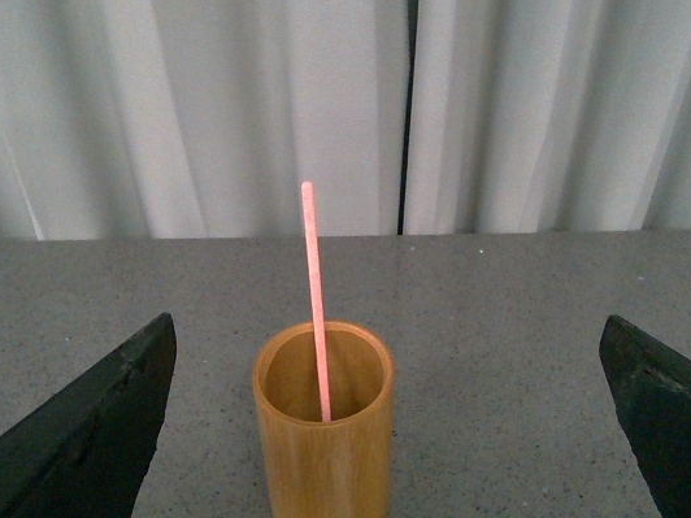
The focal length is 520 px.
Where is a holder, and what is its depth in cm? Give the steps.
Location: (324, 427)
Edges: (259, 419), (391, 419)
Size in the image = 391 - 259 = 132 px
Actual size ≈ 7.1 cm
Distance from the camera = focal length × actual size / size in the image = 520 × 7.1 / 132 = 28.0 cm
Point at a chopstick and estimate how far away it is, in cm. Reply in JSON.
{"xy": [316, 299], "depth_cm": 31.3}
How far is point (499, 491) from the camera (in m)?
0.36
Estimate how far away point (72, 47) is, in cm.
55.5
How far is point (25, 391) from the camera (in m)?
0.45
